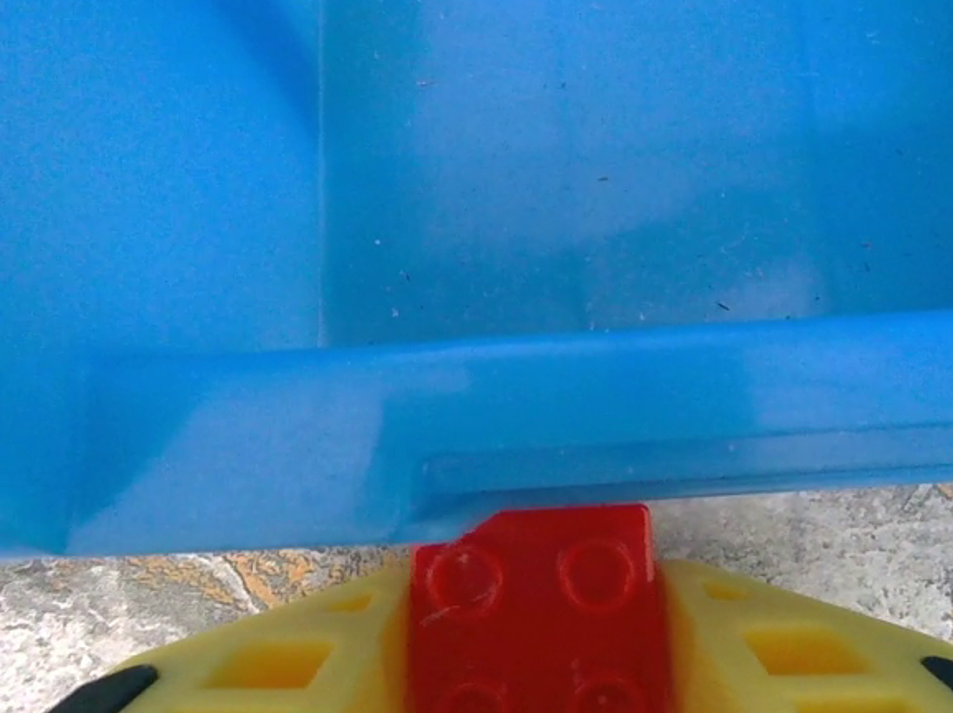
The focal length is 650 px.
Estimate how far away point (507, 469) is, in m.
0.050
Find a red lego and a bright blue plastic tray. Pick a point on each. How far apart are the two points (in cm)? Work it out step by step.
Red lego: at (540, 636), depth: about 8.0 cm
Bright blue plastic tray: at (390, 248), depth: about 10.6 cm
Gap across the image: about 5.8 cm
Depth gap = 10.6 - 8.0 = 2.6 cm
Distance = sqrt(gap across the image^2 + depth gap^2) = sqrt(5.8^2 + 2.6^2) = 6.4 cm
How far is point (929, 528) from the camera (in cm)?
10.0
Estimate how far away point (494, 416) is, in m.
0.050
